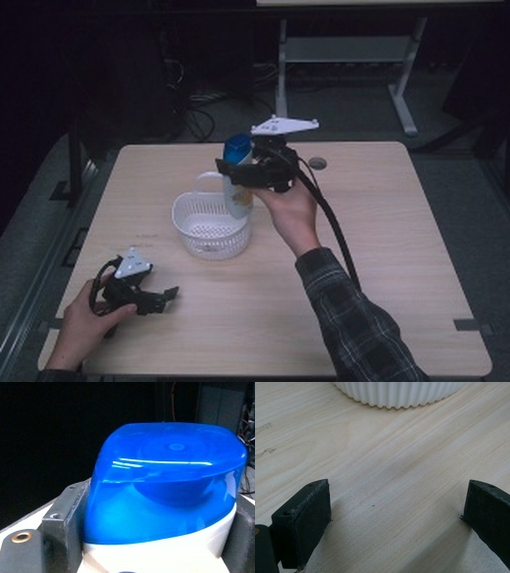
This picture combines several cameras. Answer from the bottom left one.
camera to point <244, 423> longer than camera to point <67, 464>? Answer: Yes.
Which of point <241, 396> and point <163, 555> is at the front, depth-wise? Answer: Of point <241, 396> and point <163, 555>, the shallower in depth is point <163, 555>.
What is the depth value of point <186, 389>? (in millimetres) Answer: From the lens, point <186, 389> is about 1258 mm away.
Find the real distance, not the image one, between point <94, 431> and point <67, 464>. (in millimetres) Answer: A straight line from point <94, 431> to point <67, 464> would be 194 mm long.
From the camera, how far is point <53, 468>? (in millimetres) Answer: The depth of point <53, 468> is 881 mm.
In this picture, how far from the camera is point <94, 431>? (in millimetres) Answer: From where the picture was taken, point <94, 431> is about 964 mm away.
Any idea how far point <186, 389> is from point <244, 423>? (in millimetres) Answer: A string stretched from point <186, 389> to point <244, 423> would measure 489 mm.
